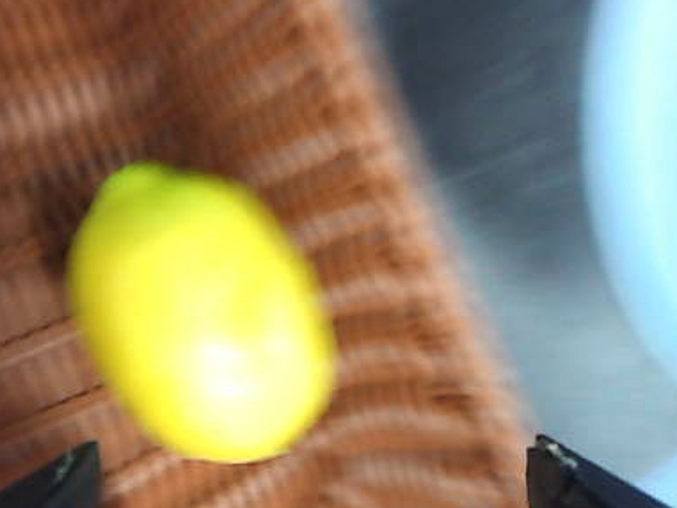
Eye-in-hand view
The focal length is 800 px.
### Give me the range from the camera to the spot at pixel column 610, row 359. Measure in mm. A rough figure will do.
Roughly 321 millimetres

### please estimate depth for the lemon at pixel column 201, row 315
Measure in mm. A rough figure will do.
Roughly 180 millimetres

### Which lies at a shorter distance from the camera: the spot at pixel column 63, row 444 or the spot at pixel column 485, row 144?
The spot at pixel column 63, row 444

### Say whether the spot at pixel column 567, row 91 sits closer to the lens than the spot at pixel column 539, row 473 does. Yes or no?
No

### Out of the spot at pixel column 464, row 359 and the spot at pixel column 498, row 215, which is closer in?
The spot at pixel column 464, row 359

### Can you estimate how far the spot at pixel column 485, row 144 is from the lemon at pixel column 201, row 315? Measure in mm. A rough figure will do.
Roughly 161 millimetres

